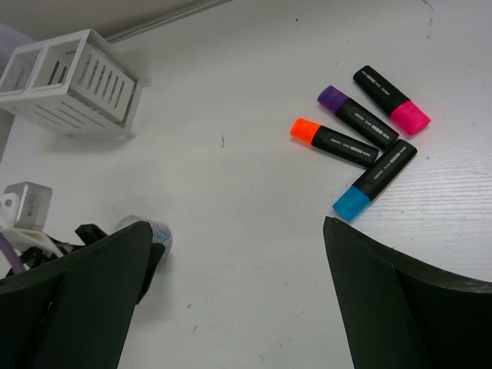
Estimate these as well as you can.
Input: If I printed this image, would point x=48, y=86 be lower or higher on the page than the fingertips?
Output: Point x=48, y=86 is higher in the image.
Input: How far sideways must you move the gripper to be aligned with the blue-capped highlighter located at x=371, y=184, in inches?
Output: 5.4 in right.
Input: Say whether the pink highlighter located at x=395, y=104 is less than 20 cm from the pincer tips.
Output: No.
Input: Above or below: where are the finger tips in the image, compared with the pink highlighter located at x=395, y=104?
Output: The finger tips appear below the pink highlighter located at x=395, y=104 in the image.
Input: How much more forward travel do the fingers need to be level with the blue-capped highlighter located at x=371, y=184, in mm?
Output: 125 mm more.
